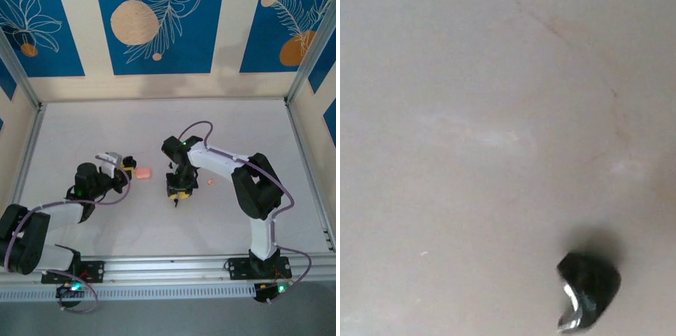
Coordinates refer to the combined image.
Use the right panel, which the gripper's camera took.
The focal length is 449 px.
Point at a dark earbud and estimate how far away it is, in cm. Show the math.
Pixel: (587, 286)
Endpoints: (588, 252), (589, 327)
Span in the image = √((589 - 588)² + (327 - 252)²) = 75 px
Real span ≈ 1.9 cm
Distance = focal length × real span / span in the image = 449 × 1.9 / 75 = 11.4 cm
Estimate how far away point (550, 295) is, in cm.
12.9
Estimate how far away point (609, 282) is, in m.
0.111
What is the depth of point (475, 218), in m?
0.118
